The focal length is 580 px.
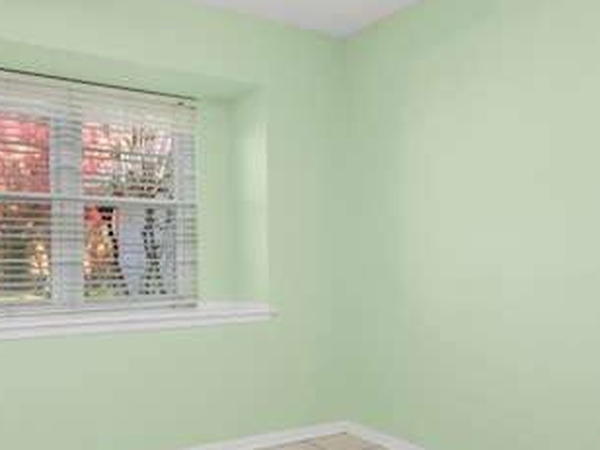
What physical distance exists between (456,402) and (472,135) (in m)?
1.42

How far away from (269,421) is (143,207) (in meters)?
1.55

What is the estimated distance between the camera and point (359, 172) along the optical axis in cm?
386

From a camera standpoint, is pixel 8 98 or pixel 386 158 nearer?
pixel 8 98

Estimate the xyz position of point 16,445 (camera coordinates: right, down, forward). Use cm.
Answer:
(-138, 108, 261)

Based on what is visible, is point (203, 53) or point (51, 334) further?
point (203, 53)

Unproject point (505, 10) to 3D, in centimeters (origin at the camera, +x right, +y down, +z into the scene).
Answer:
(98, -104, 306)

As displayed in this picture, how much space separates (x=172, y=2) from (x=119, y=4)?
1.05 ft

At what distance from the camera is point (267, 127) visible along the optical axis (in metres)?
3.62

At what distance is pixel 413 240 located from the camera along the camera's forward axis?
3.49 m

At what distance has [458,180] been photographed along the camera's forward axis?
10.7 ft

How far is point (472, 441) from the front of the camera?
311 cm

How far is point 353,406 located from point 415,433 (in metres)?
0.53

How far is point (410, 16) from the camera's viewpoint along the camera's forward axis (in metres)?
3.56

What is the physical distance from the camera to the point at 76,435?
9.18 feet

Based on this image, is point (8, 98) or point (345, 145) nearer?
point (8, 98)

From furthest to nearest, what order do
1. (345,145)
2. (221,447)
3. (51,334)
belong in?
1. (345,145)
2. (221,447)
3. (51,334)

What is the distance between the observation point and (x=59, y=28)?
9.33ft

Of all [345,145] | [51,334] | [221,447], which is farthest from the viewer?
[345,145]

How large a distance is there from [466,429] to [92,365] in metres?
1.99

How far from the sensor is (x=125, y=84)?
3.43m

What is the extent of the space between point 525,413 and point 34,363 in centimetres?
240

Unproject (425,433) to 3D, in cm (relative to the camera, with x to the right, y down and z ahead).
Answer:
(70, 119, 335)
